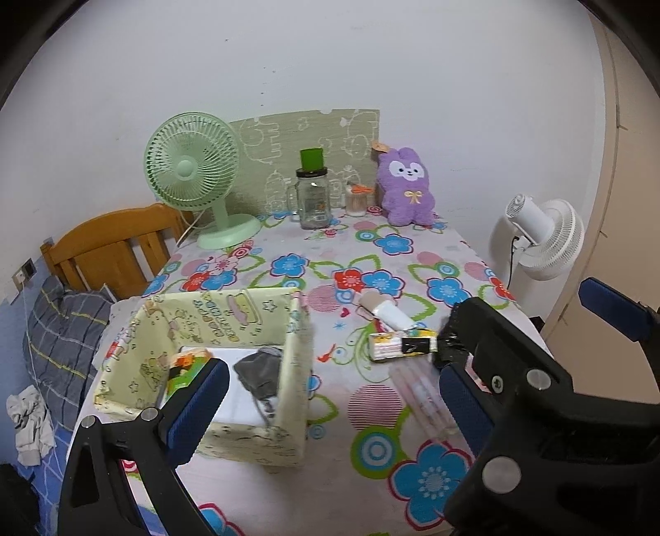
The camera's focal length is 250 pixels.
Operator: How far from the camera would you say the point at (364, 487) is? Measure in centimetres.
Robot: 17.7 cm
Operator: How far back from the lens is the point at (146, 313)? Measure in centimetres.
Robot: 24.1 cm
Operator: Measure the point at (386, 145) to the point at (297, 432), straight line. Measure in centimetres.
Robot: 67.1 cm
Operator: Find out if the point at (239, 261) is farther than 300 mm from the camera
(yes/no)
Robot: Yes
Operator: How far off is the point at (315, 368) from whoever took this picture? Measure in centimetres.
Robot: 29.0 cm
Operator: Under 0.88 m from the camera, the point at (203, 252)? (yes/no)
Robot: Yes
